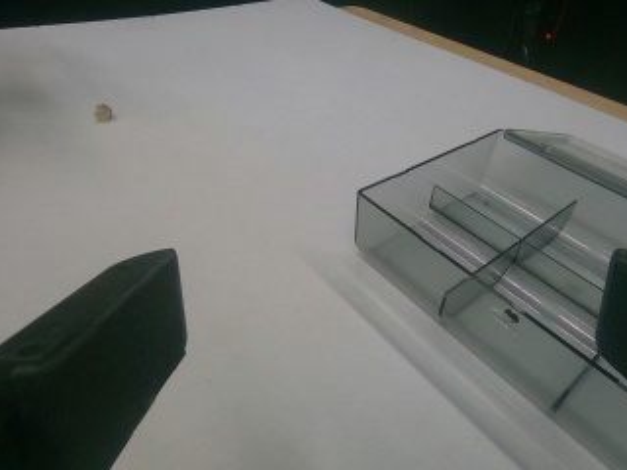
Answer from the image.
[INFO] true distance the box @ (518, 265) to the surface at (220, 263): 16.0 cm
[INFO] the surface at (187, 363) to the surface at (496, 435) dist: 13.0 cm
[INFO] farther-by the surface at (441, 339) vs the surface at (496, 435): 3.4 cm
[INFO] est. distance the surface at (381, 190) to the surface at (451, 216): 6.1 cm
